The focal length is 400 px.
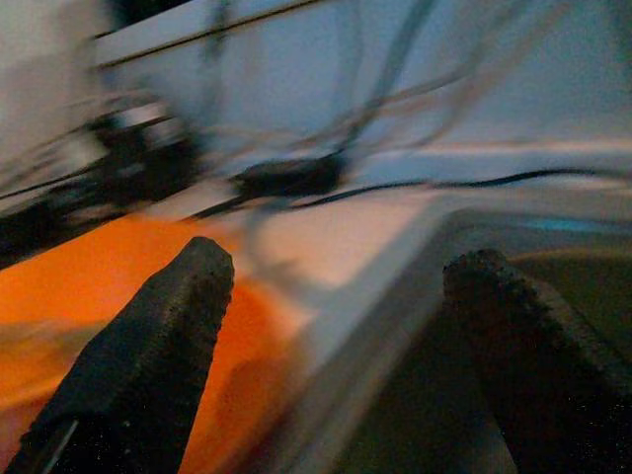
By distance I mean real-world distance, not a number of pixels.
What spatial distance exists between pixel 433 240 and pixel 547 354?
0.254m

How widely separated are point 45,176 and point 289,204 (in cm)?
45.9

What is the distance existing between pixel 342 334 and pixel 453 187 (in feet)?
0.710

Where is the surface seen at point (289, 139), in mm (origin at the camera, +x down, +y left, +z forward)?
(-114, 32, 493)

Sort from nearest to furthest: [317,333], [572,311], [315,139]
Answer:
[572,311]
[317,333]
[315,139]

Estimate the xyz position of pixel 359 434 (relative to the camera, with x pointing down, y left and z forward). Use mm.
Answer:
(96, -21, 185)

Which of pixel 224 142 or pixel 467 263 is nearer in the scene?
pixel 467 263

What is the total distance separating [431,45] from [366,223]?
0.164 m

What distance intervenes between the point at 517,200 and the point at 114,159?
516mm

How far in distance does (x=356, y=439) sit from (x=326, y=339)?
66 millimetres

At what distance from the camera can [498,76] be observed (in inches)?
13.02

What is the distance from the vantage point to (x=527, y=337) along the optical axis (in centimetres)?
7.1

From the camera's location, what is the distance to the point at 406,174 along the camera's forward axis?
417 mm

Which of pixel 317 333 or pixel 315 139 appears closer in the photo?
pixel 317 333

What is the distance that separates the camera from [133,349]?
0.201 ft

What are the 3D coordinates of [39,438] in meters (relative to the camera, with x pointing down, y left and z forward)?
(0.027, 0.036, 0.052)

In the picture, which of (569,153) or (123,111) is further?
(123,111)

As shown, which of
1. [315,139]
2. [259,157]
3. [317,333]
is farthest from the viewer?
[259,157]

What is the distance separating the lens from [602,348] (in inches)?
2.44

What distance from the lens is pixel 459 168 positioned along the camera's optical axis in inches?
15.17

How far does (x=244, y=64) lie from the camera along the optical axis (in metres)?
0.481

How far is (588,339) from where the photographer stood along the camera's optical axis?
0.064 m

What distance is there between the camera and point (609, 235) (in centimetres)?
27.0
